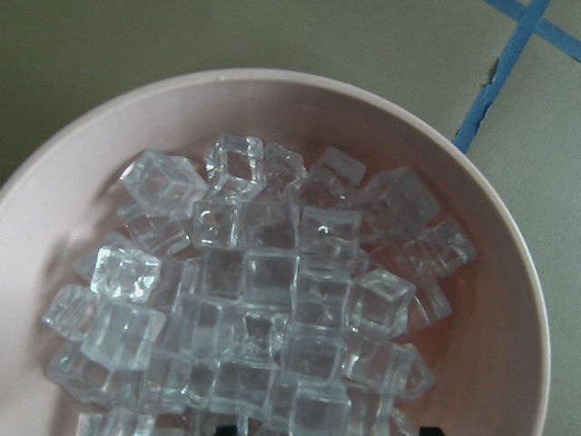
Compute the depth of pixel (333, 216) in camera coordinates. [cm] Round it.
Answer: 18
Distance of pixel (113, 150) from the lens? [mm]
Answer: 153
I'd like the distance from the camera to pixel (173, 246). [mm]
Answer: 177
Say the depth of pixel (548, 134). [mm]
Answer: 241
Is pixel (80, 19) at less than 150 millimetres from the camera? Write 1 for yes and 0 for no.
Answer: 0
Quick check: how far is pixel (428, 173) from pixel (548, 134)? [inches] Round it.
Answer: 5
